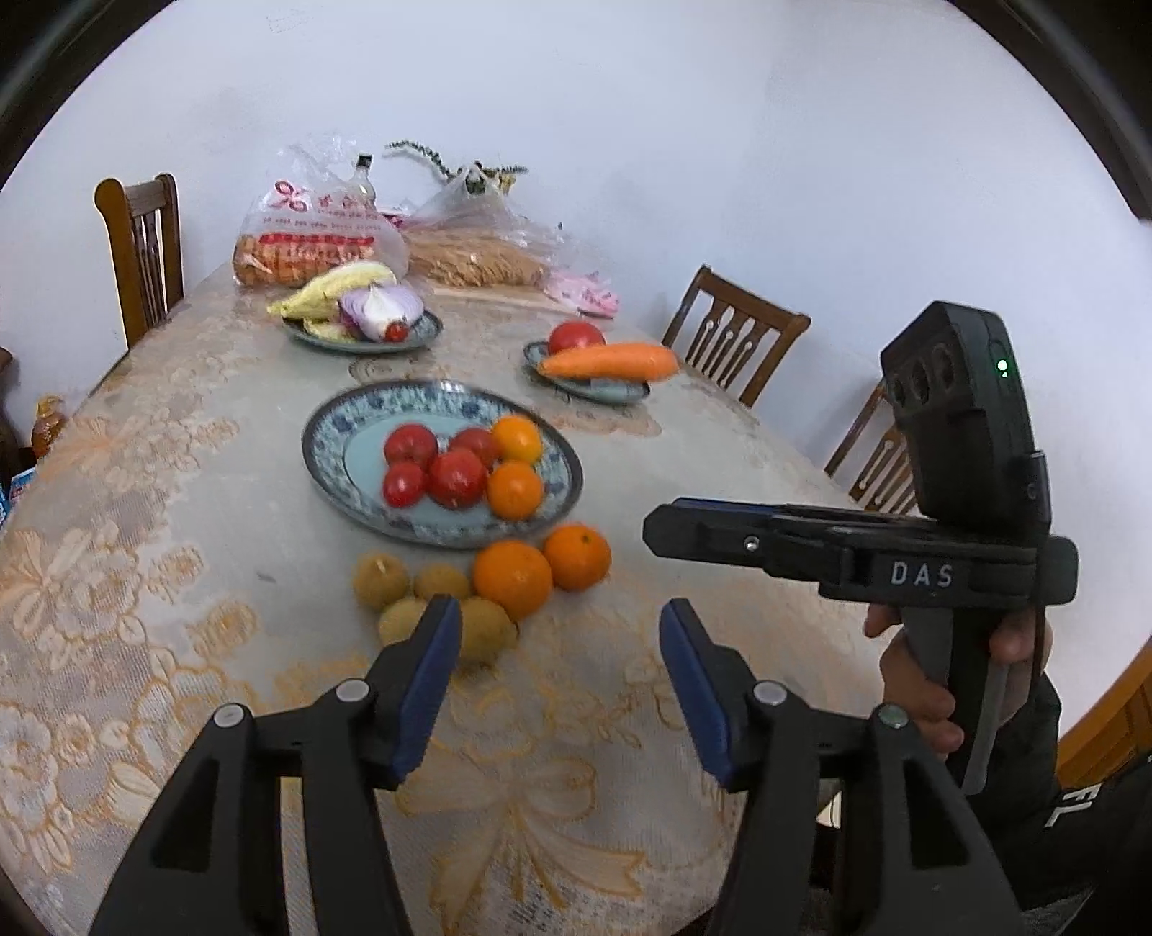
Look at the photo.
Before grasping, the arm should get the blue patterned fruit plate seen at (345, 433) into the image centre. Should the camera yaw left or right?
left
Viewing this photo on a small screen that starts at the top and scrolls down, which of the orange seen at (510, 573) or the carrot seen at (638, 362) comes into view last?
the orange
